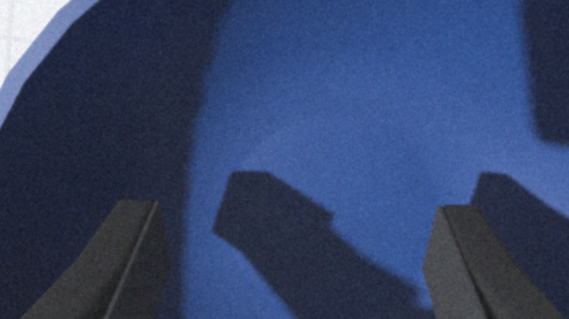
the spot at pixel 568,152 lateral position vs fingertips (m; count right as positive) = 0.07
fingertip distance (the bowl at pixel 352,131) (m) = 0.04
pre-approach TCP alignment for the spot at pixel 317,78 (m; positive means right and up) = [0.01, 0.02]
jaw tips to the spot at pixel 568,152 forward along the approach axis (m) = 0.02
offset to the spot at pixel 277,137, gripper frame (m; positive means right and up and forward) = [-0.01, 0.01, 0.03]
